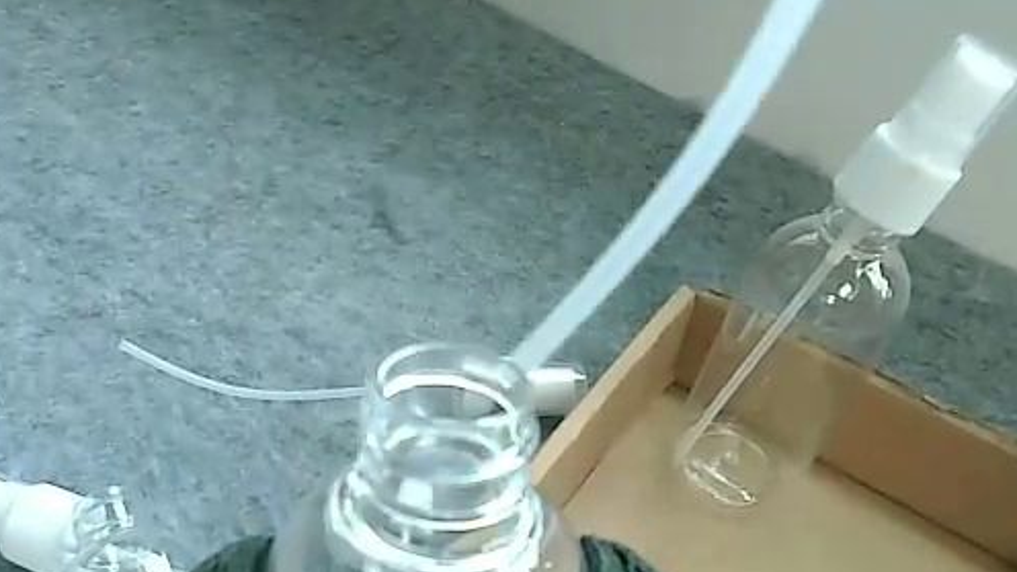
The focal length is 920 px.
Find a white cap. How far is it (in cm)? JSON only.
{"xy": [905, 167], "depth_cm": 21.4}
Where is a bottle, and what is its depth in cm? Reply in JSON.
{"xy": [827, 286], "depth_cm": 24.0}
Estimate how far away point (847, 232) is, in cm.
23.1
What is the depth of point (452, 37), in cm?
48.6
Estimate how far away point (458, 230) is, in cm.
37.6
